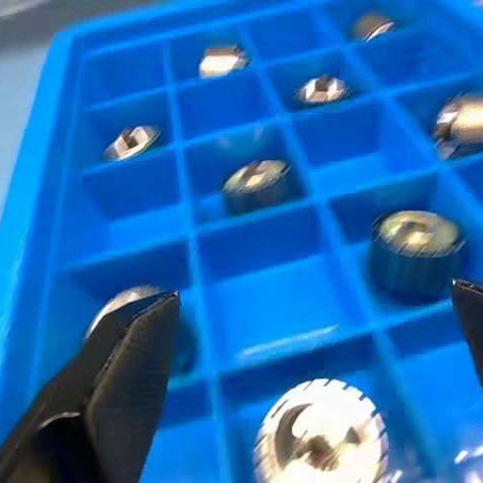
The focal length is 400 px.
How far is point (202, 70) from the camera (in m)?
0.238
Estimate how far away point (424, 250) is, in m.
0.146
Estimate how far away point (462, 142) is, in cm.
18.1
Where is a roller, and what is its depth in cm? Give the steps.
Location: (321, 437)
Opposite edges: (259, 430), (385, 430)
Size in pixels = 385 - 259 = 126 px
Physical size ≈ 3.7 cm
Depth = focal length * physical size / size in pixels = 400 * 3.7 / 126 = 11.7 cm
